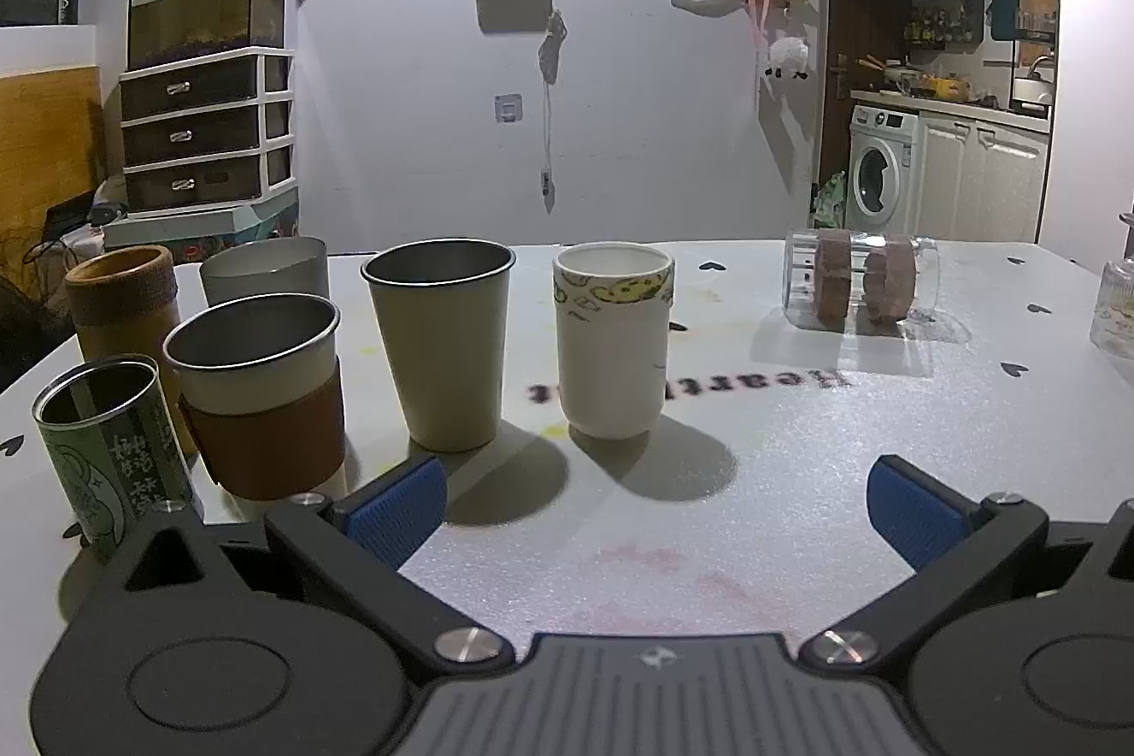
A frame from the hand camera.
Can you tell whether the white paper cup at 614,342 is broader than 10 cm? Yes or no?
No
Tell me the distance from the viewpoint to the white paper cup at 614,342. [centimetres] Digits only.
31.5
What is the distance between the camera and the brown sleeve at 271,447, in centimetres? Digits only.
21.3
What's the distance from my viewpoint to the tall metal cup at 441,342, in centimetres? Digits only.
29.6
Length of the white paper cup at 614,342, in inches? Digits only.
4.2
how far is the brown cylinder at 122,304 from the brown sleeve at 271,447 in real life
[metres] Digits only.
0.139
